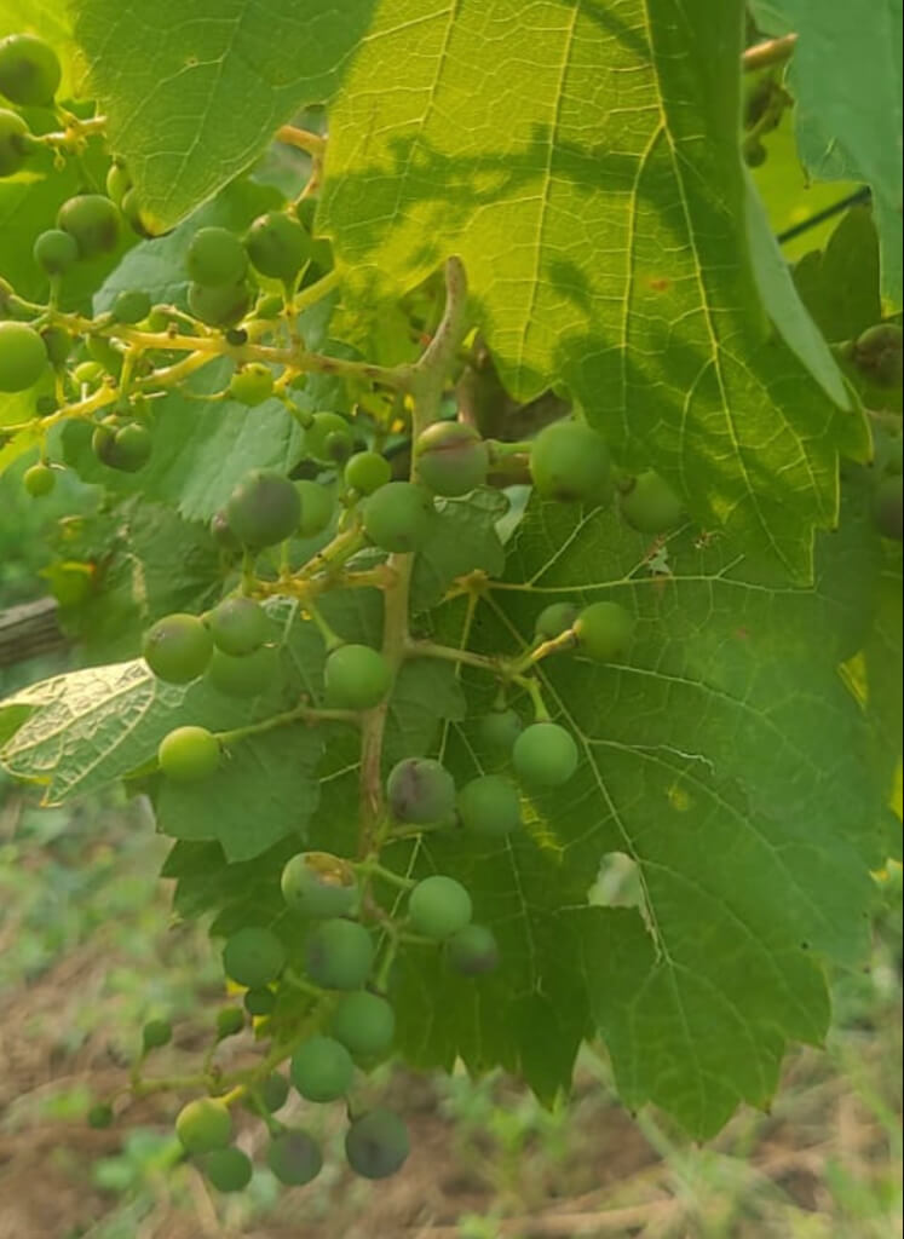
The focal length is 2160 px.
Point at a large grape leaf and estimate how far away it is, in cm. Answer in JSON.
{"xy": [684, 814], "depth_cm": 32.7}
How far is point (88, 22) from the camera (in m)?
0.272
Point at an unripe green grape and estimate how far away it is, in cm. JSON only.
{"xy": [570, 464], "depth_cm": 28.8}
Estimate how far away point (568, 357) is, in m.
0.302
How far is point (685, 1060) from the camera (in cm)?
33.1
